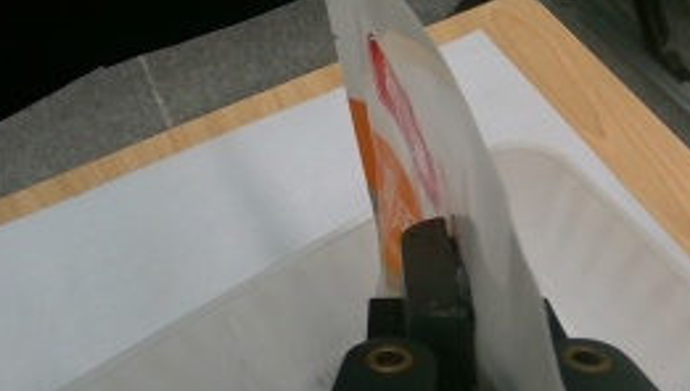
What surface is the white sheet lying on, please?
A light wooden tabletop.
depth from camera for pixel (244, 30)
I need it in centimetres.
133.5 centimeters.
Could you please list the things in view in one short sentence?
A dark gripper is holding a whitish plastic packet with orange and red markings over a translucent container, with a white sheet on a wooden surface below.
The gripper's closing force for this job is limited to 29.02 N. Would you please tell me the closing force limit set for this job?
29.02 N
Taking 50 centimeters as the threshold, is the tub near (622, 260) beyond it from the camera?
no
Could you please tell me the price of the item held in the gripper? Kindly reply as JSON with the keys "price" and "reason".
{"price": null, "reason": "The price can't be told from the photo."}
